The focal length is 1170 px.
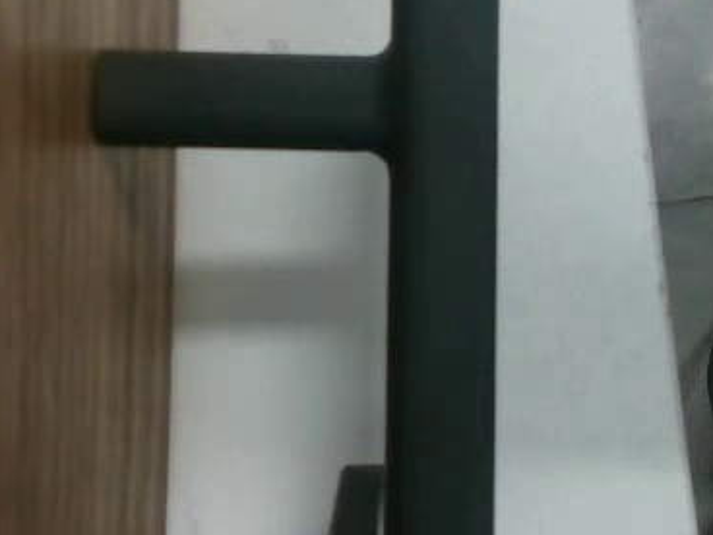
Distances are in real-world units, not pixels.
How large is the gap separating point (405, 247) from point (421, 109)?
0.02m

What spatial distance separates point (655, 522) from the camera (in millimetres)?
224

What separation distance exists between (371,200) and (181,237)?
0.04 m

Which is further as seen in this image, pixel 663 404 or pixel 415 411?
pixel 663 404

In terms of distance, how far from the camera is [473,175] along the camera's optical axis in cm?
13.3

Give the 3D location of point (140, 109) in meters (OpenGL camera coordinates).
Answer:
(-0.026, 0.019, -0.146)

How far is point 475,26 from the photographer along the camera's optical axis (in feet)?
0.44

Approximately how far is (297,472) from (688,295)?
2.055ft

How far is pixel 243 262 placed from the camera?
23.5cm

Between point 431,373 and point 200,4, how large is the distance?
0.440ft

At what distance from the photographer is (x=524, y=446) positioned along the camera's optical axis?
0.23 m

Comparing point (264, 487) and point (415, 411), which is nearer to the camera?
point (415, 411)

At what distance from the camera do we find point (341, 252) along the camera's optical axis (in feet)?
0.77

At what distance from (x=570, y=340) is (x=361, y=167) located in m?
0.05

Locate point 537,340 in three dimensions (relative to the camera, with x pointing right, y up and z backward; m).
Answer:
(0.036, -0.014, -0.229)

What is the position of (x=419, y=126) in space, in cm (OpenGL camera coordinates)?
(0.7, 1.6, -13.3)

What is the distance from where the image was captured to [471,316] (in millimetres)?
131

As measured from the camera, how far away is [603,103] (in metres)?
0.23

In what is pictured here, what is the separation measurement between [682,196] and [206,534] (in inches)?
25.46

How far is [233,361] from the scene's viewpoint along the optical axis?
0.766 ft

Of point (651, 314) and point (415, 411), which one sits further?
point (651, 314)
